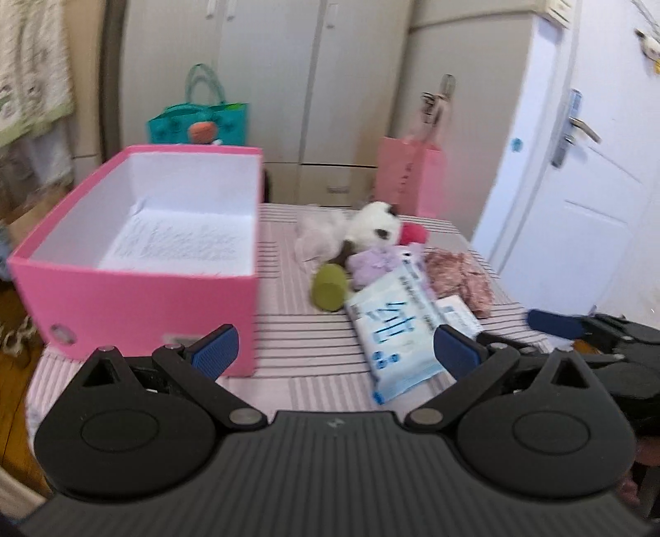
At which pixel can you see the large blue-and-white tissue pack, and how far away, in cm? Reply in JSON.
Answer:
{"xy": [392, 331], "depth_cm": 26.7}

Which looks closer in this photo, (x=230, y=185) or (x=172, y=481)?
(x=172, y=481)

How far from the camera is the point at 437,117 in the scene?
2.737 feet

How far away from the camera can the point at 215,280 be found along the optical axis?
174mm

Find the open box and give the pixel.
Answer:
(136, 264)

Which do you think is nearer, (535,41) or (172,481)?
(172,481)

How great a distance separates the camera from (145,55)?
738mm

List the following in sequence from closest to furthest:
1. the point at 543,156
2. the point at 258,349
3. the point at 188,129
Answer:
the point at 258,349, the point at 543,156, the point at 188,129

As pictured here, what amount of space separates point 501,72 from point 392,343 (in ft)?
2.370

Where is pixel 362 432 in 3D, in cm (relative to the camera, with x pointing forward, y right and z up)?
(5.4, 0.6, -3.5)

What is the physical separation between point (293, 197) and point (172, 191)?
0.861 m

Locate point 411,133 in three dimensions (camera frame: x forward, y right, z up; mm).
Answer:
(968, 263, 415)

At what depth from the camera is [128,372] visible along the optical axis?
6.8 cm

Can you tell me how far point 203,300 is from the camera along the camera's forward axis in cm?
18.0

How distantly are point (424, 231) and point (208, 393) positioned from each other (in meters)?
0.427

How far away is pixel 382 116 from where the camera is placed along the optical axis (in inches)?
45.46

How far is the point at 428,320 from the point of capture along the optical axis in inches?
10.14

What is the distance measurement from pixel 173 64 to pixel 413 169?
2.907 feet

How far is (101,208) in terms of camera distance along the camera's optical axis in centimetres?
29.3

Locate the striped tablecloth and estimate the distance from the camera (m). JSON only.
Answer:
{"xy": [305, 343], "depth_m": 0.286}
